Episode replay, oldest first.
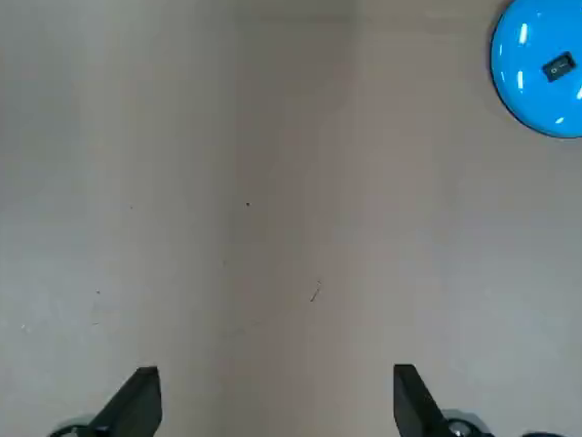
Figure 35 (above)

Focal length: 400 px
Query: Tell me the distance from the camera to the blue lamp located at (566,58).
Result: Around 12.0 inches
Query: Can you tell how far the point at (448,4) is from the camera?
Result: Around 13.4 inches
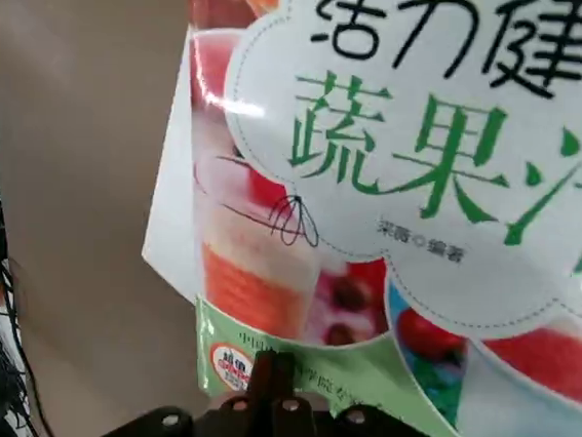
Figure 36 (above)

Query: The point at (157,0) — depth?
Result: Around 7.7 inches
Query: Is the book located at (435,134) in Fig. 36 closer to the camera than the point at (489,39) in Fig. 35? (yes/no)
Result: Yes
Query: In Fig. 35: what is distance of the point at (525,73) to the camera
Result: Around 12.6 inches
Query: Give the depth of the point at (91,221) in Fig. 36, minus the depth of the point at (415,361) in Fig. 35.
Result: -1.8 inches
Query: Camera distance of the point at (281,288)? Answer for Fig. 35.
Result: Around 13.7 inches
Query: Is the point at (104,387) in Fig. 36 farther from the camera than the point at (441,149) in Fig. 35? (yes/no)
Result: Yes
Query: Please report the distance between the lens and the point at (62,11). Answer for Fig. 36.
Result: Around 9.3 inches
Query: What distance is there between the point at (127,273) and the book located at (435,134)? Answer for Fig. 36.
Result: Around 10.3 inches
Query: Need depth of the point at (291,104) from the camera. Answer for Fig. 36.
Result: Around 4.6 inches
